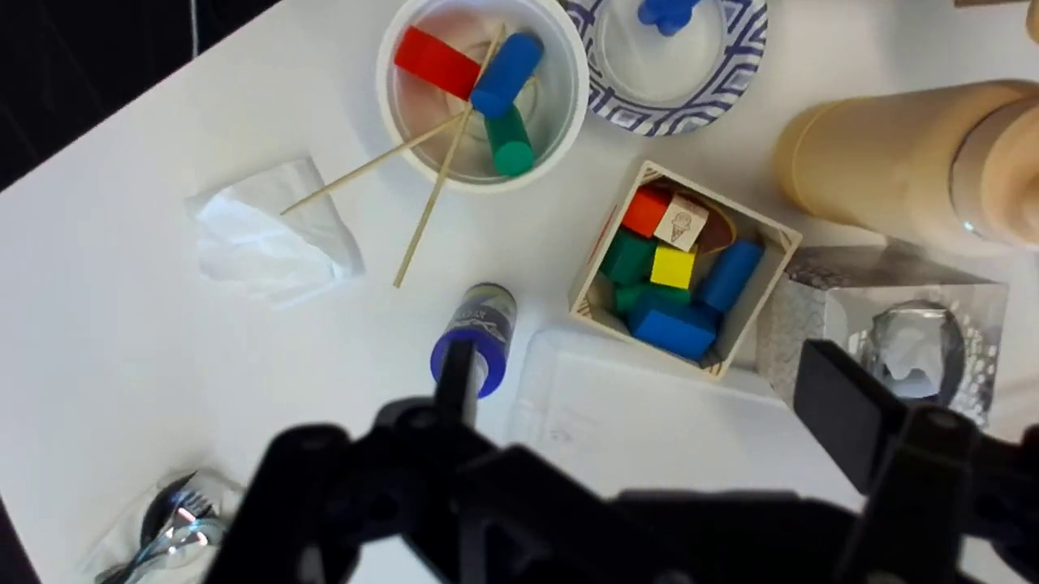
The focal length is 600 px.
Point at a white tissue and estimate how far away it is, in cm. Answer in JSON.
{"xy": [279, 256], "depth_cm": 50.9}
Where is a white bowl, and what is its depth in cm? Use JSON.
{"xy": [557, 90], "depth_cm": 45.1}
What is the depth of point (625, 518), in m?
0.080
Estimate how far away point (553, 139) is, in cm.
44.5
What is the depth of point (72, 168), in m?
0.509
